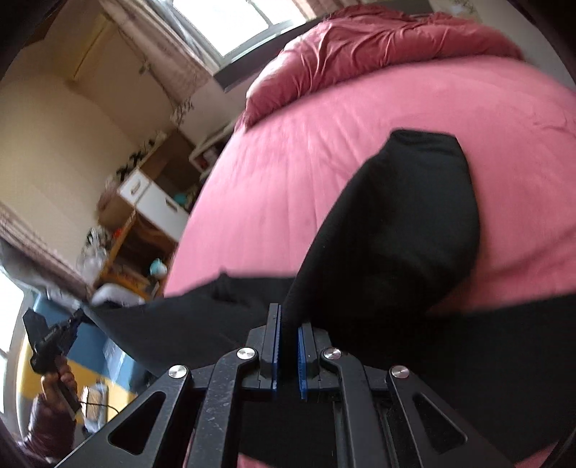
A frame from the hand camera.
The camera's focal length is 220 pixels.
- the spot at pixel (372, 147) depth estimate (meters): 0.37
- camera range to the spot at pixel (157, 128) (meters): 1.66
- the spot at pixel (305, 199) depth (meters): 0.38
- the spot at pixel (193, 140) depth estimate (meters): 1.75
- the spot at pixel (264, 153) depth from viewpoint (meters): 0.62
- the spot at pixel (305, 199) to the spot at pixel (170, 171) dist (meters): 2.12
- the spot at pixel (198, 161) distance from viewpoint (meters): 1.69
